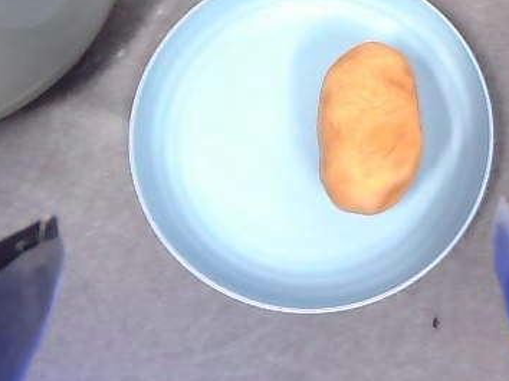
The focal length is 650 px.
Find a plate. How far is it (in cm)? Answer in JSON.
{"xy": [226, 140], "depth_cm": 38.1}
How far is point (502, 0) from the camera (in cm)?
39.2
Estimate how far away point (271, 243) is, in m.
0.36
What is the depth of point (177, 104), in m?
0.39
